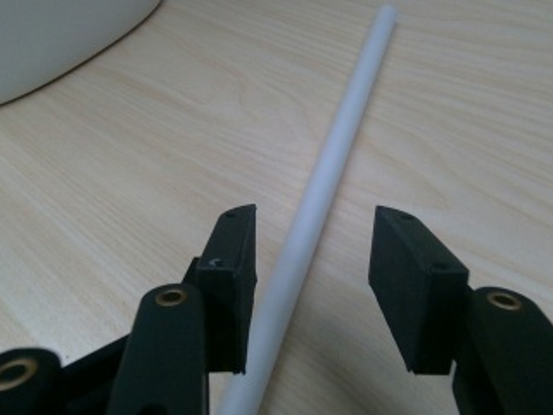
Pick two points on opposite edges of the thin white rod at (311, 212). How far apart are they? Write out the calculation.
True span ≈ 1.2 cm
Endpoints: (297, 207), (325, 218)
Span in the image = √((325 - 297)² + (218 - 207)²) = 30 px
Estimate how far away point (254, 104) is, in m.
0.191
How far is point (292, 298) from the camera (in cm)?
12.9
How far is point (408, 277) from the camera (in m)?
0.074
